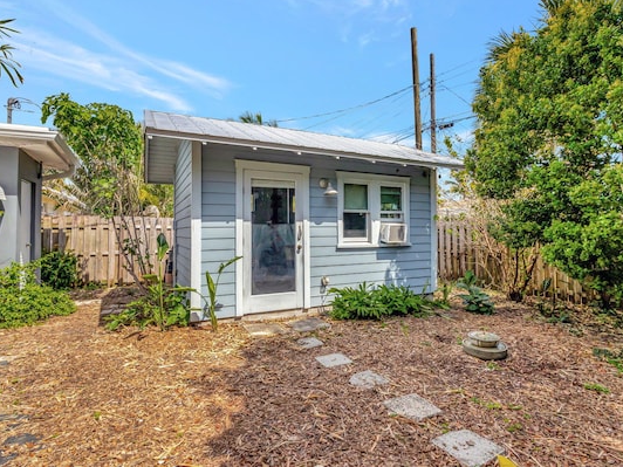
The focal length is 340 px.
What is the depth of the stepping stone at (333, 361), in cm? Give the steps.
Edge pixels: (315, 358), (351, 362)
Physical size ≈ 37.4 cm
Size in the image = √((351 - 315)² + (362 - 358)²) = 36 px
Depth = focal length × physical size / size in the image = 340 × 37.4 / 36 = 353.2 cm
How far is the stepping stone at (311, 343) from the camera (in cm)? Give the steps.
Edge pixels: (298, 345), (321, 340)
Physical size ≈ 28.4 cm
Size in the image = √((321 - 298)² + (345 - 340)²) = 24 px
Depth = focal length × physical size / size in the image = 340 × 28.4 / 24 = 402.3 cm
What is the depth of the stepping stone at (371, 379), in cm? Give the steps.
Edge pixels: (350, 383), (387, 378)
Physical size ≈ 32.5 cm
Size in the image = √((387 - 350)² + (383 - 378)²) = 37 px
Depth = focal length × physical size / size in the image = 340 × 32.5 / 37 = 298.6 cm
